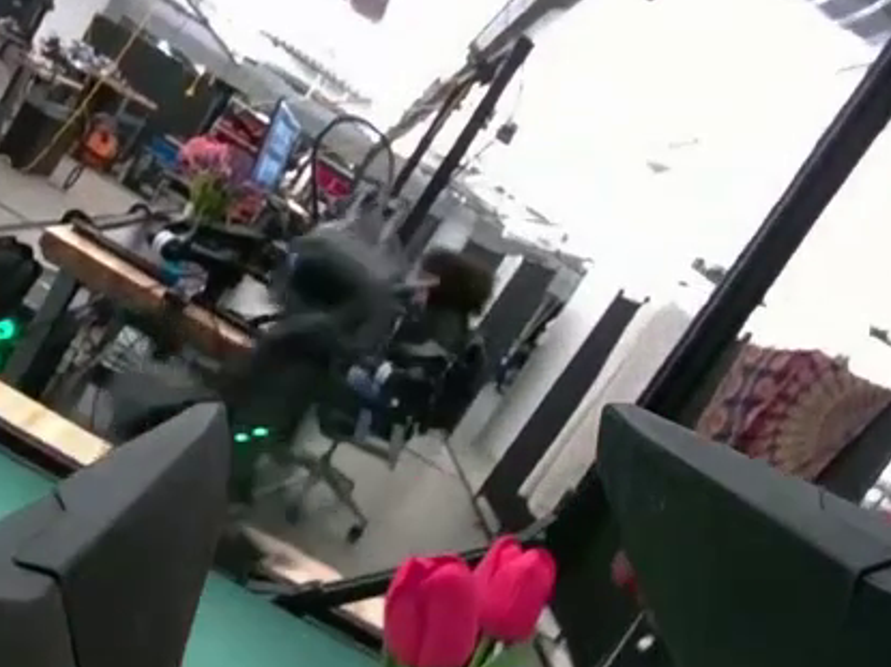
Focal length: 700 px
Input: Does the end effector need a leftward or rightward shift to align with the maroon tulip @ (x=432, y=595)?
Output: right
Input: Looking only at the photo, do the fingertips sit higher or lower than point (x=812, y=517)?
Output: higher
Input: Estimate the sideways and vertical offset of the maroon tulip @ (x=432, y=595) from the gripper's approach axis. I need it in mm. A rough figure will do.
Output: right by 17 / down by 128
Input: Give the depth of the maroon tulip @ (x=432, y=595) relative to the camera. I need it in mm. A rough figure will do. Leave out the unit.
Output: 257
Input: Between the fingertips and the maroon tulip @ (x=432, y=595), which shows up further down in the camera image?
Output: the maroon tulip @ (x=432, y=595)
